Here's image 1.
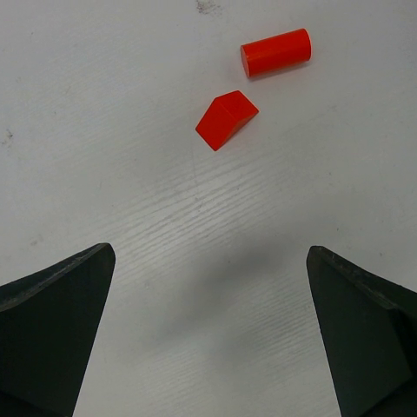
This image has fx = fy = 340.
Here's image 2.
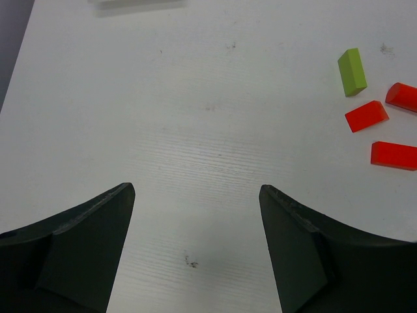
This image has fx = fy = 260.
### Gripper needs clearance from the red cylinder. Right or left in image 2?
Left

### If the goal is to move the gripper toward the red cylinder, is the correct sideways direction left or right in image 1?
Right

